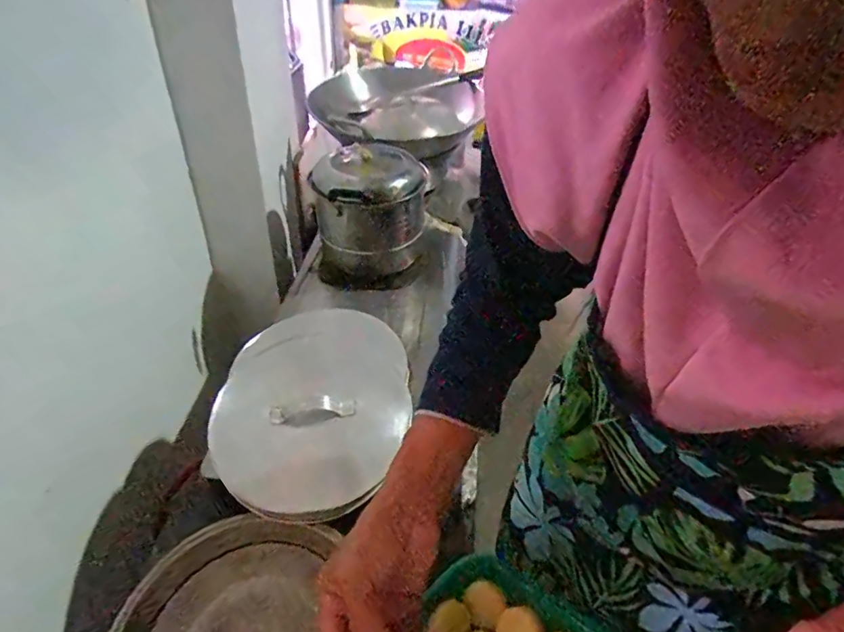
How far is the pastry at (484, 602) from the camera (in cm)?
44.2
